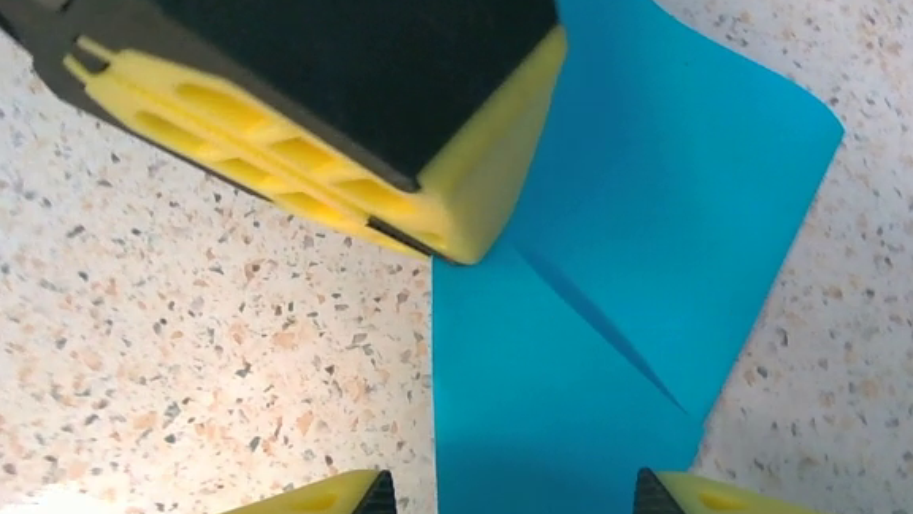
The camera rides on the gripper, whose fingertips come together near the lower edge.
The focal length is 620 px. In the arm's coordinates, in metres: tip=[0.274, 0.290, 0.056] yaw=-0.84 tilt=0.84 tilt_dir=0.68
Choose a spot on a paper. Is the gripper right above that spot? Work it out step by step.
Paper: pixel (590, 340)
Spot straight below the gripper: (505, 507)
Offset right in the image ≈ 0.021 m
Offset up in the image ≈ 0.037 m
Image right, in the arm's axes = (cos(yaw), sin(yaw)) = (cos(-0.84), sin(-0.84)) = (0.667, -0.745)
Image up, in the arm's axes = (-sin(yaw), cos(yaw)) = (0.745, 0.667)
Move = offset right × image right + offset up × image up = 0.021 × (0.667, -0.745) + 0.037 × (0.745, 0.667) = (0.042, 0.009) m
Target = tip + move = (0.274, 0.290) + (0.042, 0.009) = (0.316, 0.299) m
Length of the move = √(0.042² + 0.009²) = 0.043 m
Lined up (within 0.02 m)? 0.043 ≥ 0.02, so no
